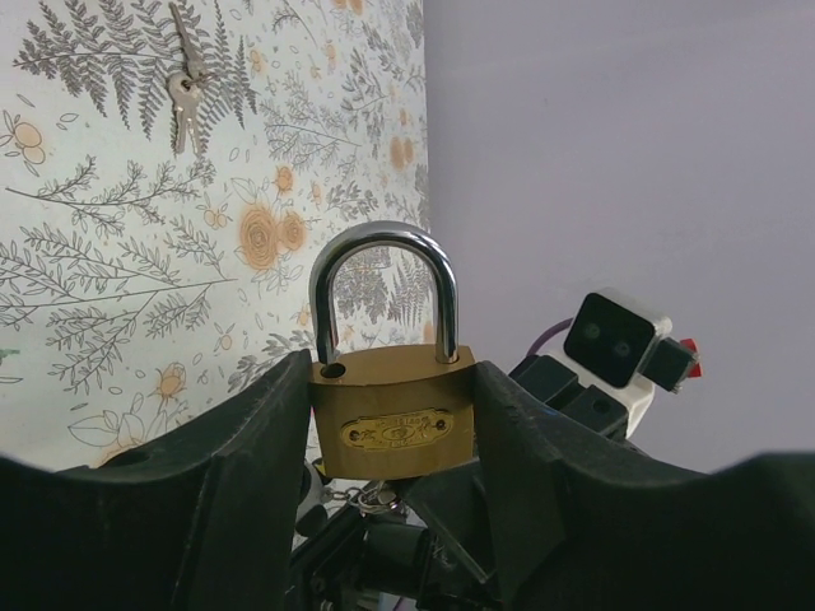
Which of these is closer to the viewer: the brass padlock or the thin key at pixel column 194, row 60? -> The brass padlock.
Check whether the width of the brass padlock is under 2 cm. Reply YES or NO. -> NO.
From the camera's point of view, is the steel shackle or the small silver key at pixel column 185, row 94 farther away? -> The small silver key.
